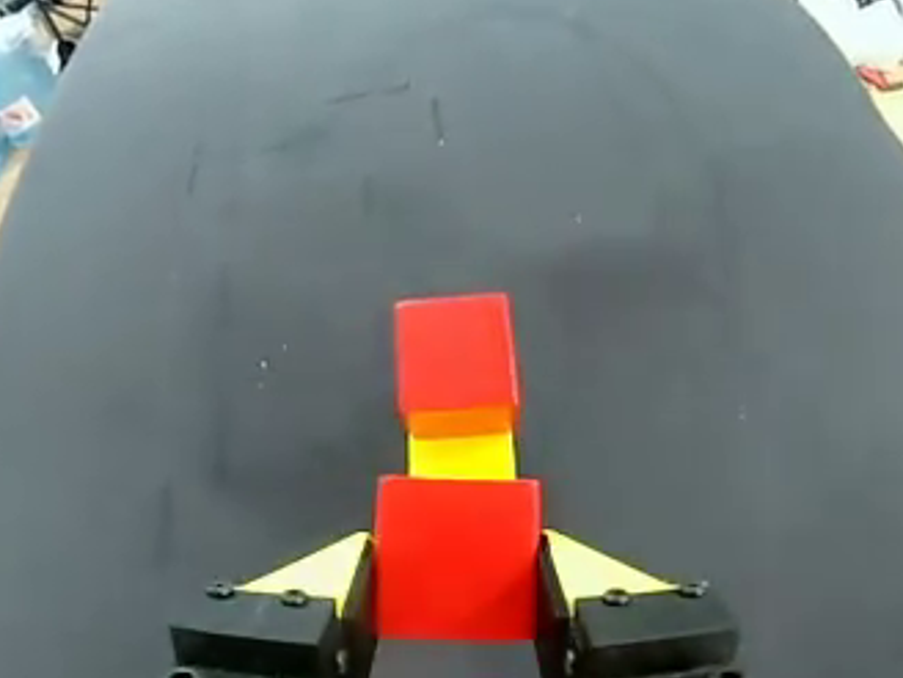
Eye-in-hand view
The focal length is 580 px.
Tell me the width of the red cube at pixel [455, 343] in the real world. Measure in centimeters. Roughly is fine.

3 centimeters

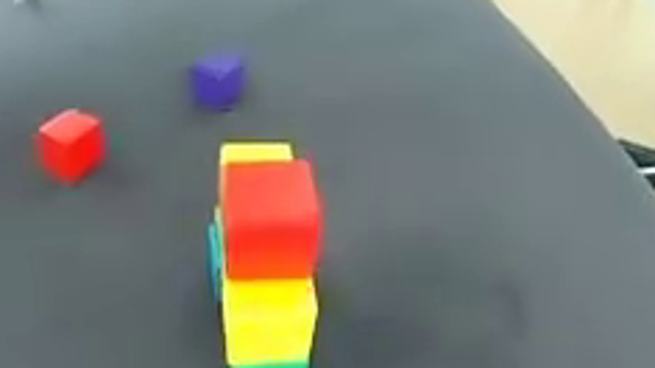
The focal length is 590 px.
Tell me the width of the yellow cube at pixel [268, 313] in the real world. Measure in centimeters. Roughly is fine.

3 centimeters

